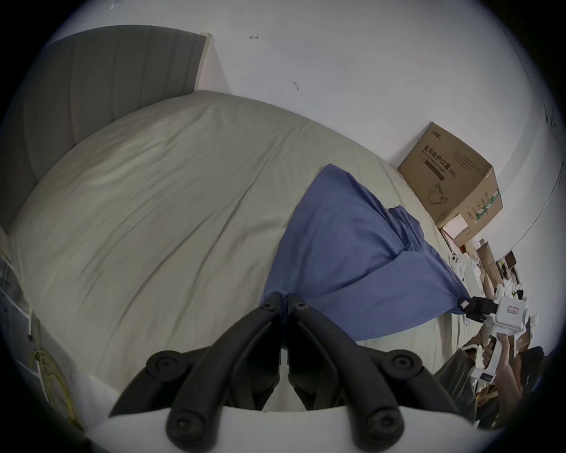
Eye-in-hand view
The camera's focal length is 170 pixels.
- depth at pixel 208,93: 67.2 cm
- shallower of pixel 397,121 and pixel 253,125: Pixel 253,125
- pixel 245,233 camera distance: 21.3 cm
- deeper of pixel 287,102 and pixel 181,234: Pixel 287,102
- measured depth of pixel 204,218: 20.3 cm
